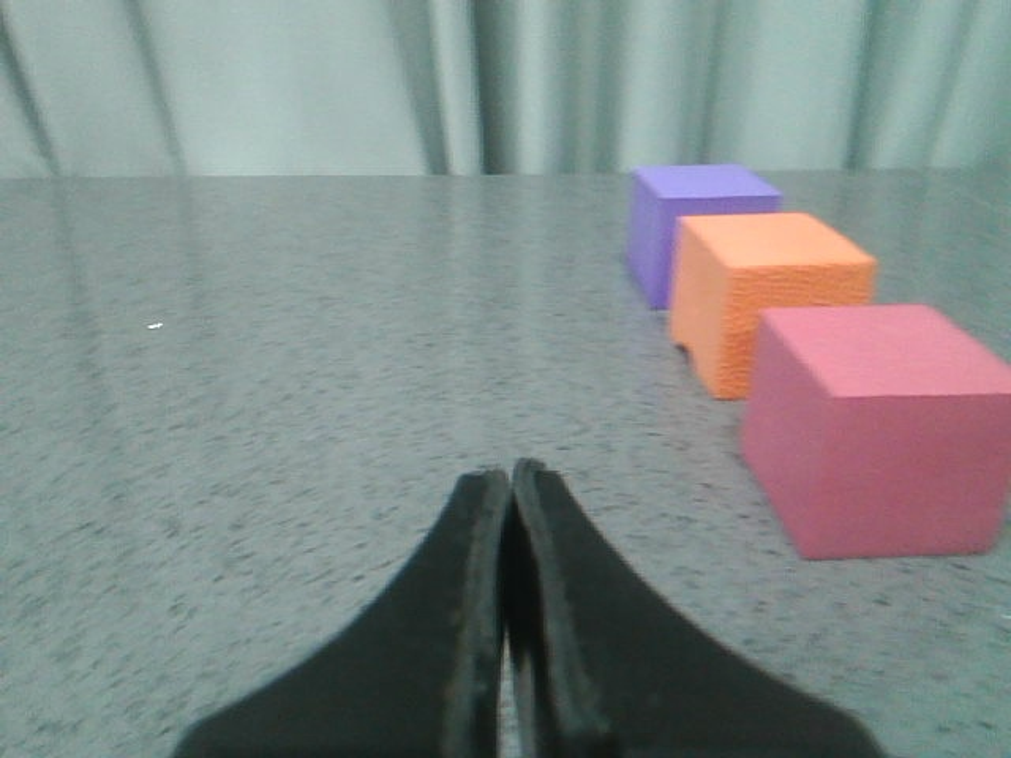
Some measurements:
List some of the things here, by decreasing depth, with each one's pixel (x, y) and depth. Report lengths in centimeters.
- purple block: [661, 195], 38.2 cm
- orange block: [732, 269], 29.9 cm
- pink block: [869, 431], 21.9 cm

